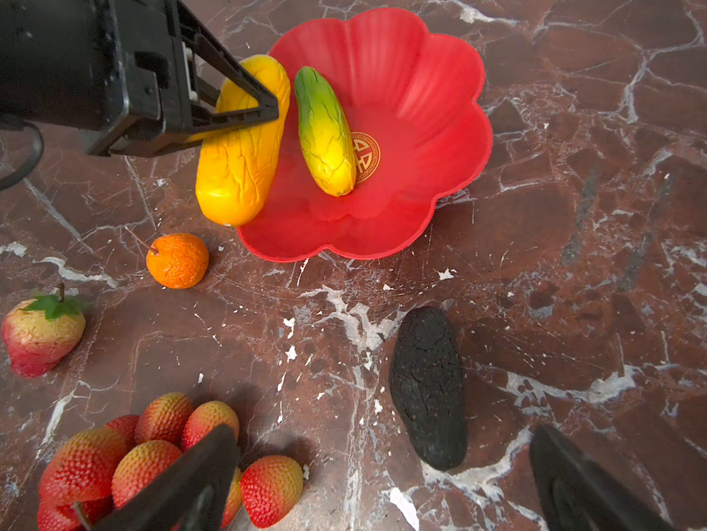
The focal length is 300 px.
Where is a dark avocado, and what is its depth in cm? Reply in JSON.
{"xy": [427, 375], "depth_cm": 18.3}
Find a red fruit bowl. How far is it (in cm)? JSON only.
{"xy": [404, 76], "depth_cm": 29.6}
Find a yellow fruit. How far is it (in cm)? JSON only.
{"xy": [239, 155], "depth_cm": 20.9}
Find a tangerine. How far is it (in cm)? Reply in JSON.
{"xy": [177, 257], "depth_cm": 25.8}
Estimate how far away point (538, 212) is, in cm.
25.4
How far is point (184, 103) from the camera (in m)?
0.159
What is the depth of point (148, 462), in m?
0.185
